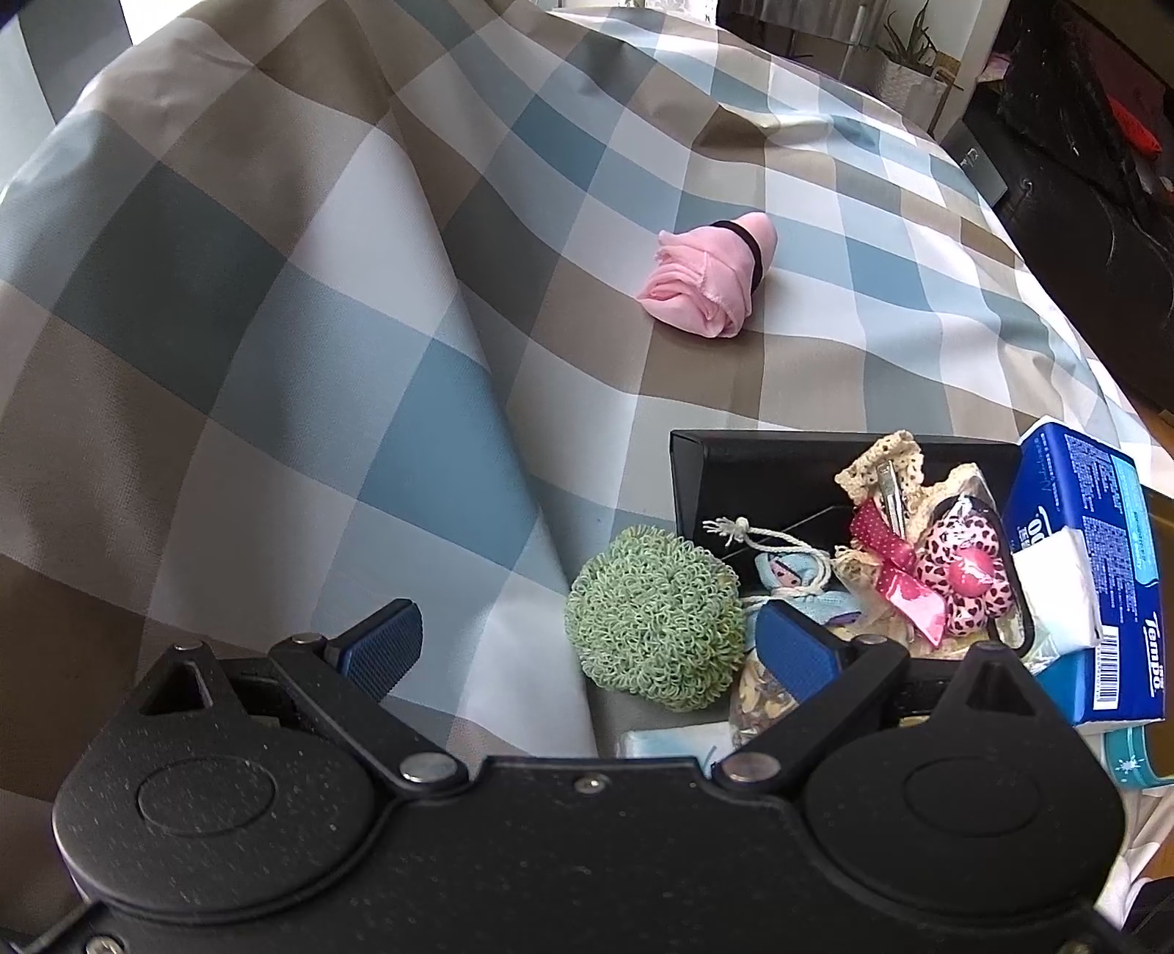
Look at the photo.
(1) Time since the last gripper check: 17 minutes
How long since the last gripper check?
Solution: 17 minutes
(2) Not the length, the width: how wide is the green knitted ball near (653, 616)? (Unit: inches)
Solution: 2.4 in
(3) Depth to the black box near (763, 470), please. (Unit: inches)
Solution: 7.6 in
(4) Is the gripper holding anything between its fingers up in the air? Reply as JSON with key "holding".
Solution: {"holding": "no"}
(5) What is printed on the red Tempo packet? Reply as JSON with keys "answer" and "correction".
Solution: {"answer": null, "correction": "The Tempo packet is blue, not red."}
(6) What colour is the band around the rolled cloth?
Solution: Black
